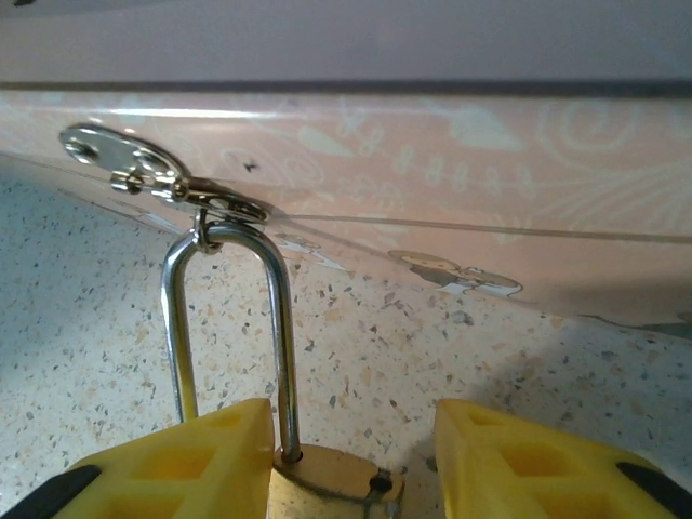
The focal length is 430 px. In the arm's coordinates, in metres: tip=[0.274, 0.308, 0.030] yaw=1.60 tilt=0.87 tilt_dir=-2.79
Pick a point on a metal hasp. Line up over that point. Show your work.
Metal hasp: pixel (121, 160)
Where the gripper would land: (382, 420)
Offset right in the picture ≈ -0.014 m
Offset up in the picture ≈ 0.035 m
Picture right, in the arm's axes = (cos(yaw), sin(yaw)) = (cos(1.60), sin(1.60)) = (-0.029, 1.000)
Picture up, in the arm's axes = (-sin(yaw), cos(yaw)) = (-1.000, -0.029)
Move = offset right * picture right + offset up * picture up = -0.014 * (-0.029, 1.000) + 0.035 * (-1.000, -0.029) = (-0.035, -0.015) m
Target = tip + move = (0.274, 0.308) + (-0.035, -0.015) = (0.239, 0.293) m
Length of the move = sqrt((-0.035)^2 + (-0.015)^2) = 0.038 m
Lined up already (within 0.02 m)? 0.038 >= 0.02, so no
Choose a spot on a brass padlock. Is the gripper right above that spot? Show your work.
Brass padlock: pixel (331, 484)
Where the gripper would land: (382, 420)
Offset right in the picture ≈ -0.005 m
Offset up in the picture ≈ -0.013 m
Picture right, in the arm's axes = (cos(yaw), sin(yaw)) = (cos(1.60), sin(1.60)) = (-0.029, 1.000)
Picture up, in the arm's axes = (-sin(yaw), cos(yaw)) = (-1.000, -0.029)
Move = offset right * picture right + offset up * picture up = -0.005 * (-0.029, 1.000) + (-0.013) * (-1.000, -0.029) = (0.013, -0.005) m
Target = tip + move = (0.274, 0.308) + (0.013, -0.005) = (0.287, 0.303) m
Length of the move = sqrt(0.013^2 + (-0.005)^2) = 0.014 m
Lined up (within 0.02 m)? 0.014 < 0.02, so yes
